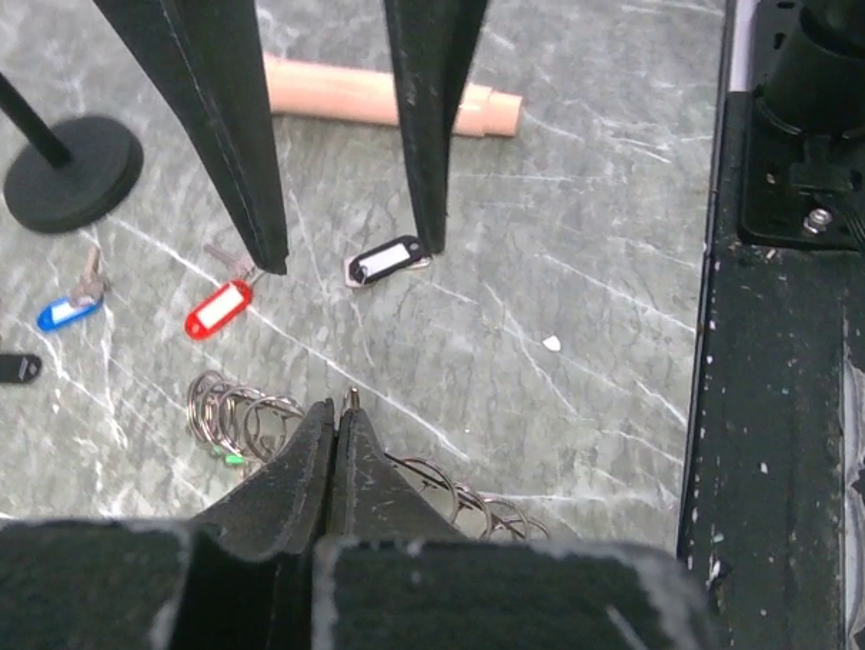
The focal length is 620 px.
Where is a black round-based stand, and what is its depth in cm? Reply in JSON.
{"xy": [60, 196], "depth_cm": 45.3}
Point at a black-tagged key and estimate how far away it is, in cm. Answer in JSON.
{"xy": [2, 367], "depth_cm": 40.6}
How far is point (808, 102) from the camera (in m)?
0.338
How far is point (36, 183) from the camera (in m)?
0.464
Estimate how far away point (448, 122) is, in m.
0.127
